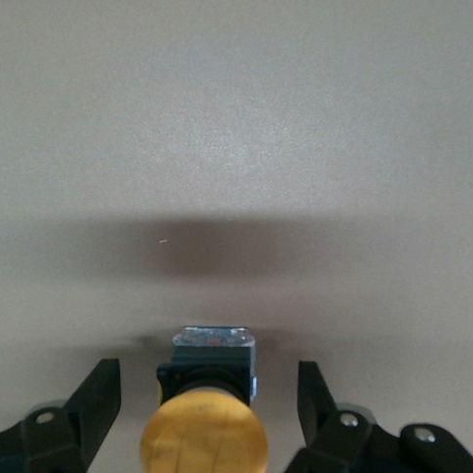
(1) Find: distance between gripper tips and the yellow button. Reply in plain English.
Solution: Measured from the fingertips, the yellow button is 2.0 inches away.
